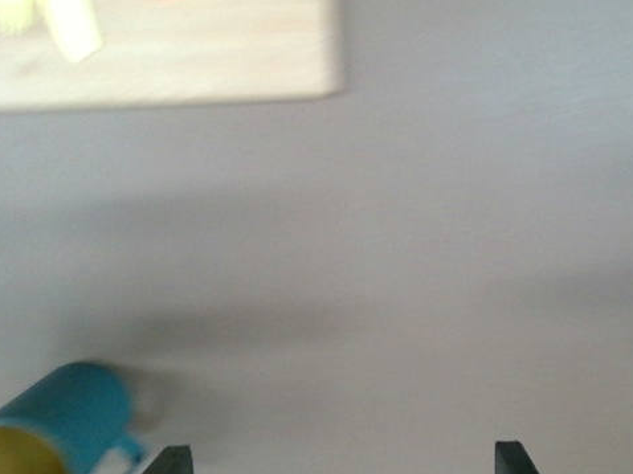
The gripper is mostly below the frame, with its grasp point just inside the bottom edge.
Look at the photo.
TCP lateral offset to the cup @ <21, 465>: Left by 25.1 centimetres
remaining stroke from the fingertips to the cup @ <21, 465>: 20.1 centimetres
